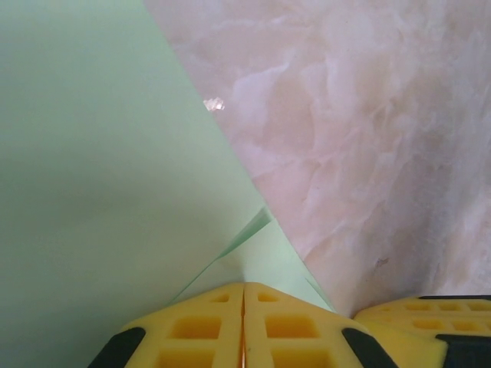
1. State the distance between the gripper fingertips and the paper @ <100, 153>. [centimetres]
6.0
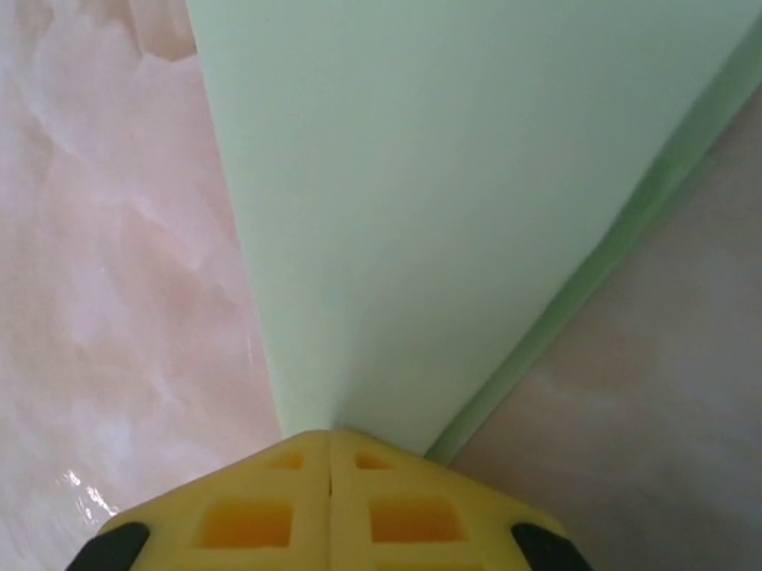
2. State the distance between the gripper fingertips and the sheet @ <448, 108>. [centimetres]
5.8
